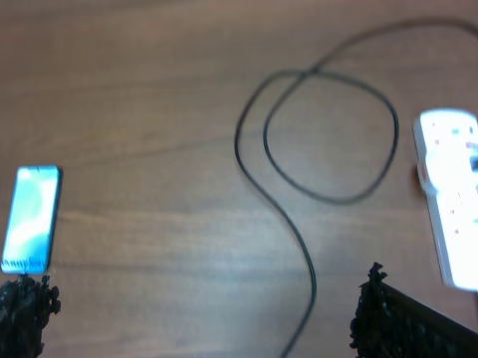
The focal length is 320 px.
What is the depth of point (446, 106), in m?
0.420
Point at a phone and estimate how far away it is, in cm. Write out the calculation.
Location: (36, 190)
Edge pixels: (23, 272), (39, 166)
Span in the image = √((39 − 23)² + (272 − 166)²) = 107 px
Physical span ≈ 15.9 cm
Distance = focal length × physical span ÷ span in the image = 320 × 15.9 ÷ 107 = 47.6 cm
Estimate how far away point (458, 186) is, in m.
0.341
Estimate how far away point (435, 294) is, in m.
0.365
